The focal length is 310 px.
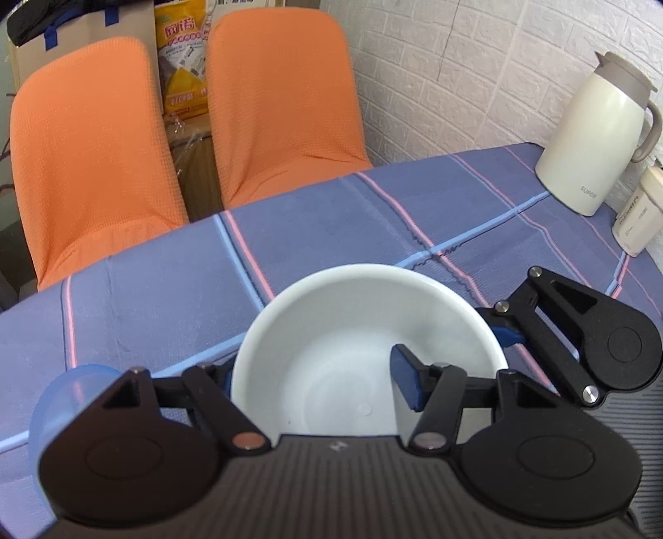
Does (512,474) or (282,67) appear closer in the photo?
(512,474)

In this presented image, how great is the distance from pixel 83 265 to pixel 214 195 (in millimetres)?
459

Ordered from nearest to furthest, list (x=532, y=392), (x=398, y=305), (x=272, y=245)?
(x=532, y=392), (x=398, y=305), (x=272, y=245)

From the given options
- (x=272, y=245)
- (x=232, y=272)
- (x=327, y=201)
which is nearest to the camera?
(x=232, y=272)

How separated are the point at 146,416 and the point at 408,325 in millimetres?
123

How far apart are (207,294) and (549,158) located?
494 mm

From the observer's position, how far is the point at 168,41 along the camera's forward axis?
596 millimetres

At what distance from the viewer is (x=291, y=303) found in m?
0.13

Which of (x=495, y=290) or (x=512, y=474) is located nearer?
(x=512, y=474)

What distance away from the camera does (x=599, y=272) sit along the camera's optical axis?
294mm

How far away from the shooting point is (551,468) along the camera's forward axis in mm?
44

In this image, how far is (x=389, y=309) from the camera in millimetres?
147

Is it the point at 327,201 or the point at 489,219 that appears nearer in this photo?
the point at 327,201

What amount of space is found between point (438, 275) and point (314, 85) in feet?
1.99

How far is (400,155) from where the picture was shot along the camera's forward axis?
0.85 metres

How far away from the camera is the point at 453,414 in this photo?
0.230ft

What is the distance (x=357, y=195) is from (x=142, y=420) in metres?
0.27

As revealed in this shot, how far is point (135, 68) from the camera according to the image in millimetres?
367

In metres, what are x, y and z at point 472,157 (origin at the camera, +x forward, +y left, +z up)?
(0.398, -0.189, 0.172)

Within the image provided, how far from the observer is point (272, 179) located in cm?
68.2

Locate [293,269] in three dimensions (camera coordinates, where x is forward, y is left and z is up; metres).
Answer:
(0.229, 0.037, 0.005)

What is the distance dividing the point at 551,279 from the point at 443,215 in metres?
0.16

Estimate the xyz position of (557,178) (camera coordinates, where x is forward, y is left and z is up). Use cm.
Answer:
(36.7, -32.6, 14.7)
